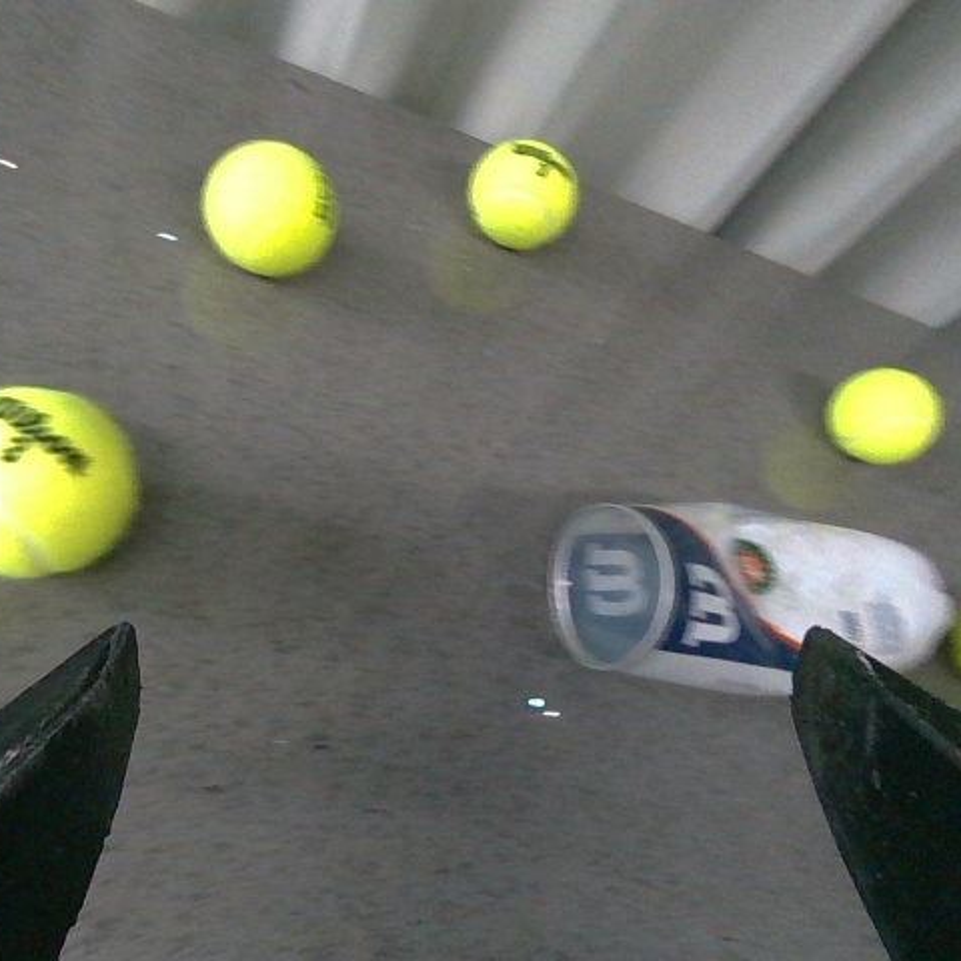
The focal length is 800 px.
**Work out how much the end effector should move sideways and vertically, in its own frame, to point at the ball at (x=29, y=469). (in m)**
Left by 0.124 m / down by 0.053 m

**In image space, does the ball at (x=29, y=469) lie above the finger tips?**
Yes

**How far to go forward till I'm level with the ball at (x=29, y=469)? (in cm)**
14.9 cm

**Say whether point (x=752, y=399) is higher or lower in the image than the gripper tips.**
Higher

